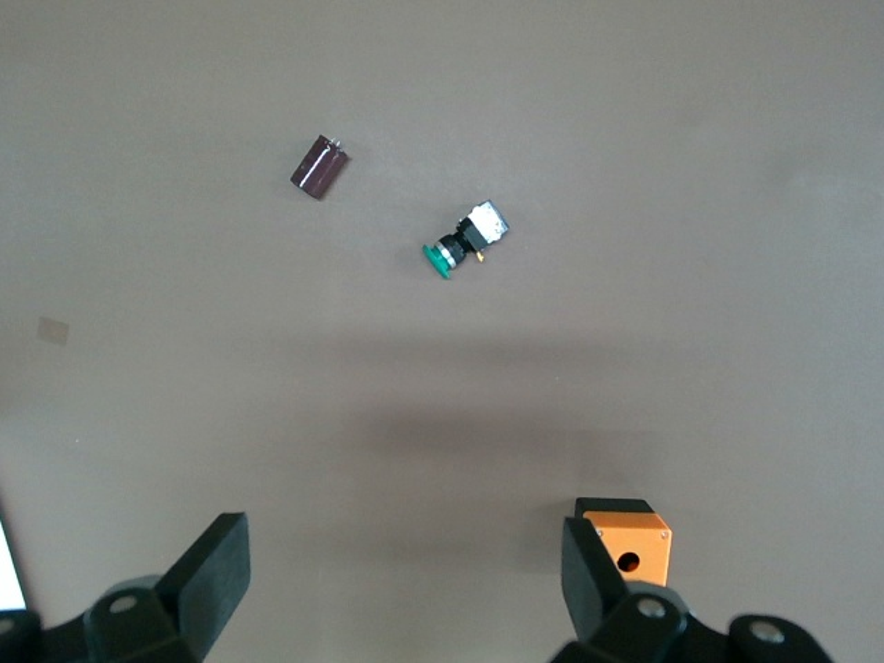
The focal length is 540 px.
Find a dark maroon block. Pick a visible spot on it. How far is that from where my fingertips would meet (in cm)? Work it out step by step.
Where the fingertips would meet: pixel (410, 528), depth ≈ 16.4 cm
Dark maroon block: pixel (323, 162), depth ≈ 48.7 cm
Ahead = object depth − fingertip depth = 48.7 − 16.4 = 32.3 cm
Right of the fingertips ≈ -10.0 cm
Down from the fingertips ≈ -21.6 cm
Total distance = √(ahead² + right² + down²) = √(32.3² + (-10.0)² + (-21.6)²) = 40.1 cm
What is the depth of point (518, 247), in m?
0.518
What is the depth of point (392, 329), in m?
0.532
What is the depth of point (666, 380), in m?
0.538
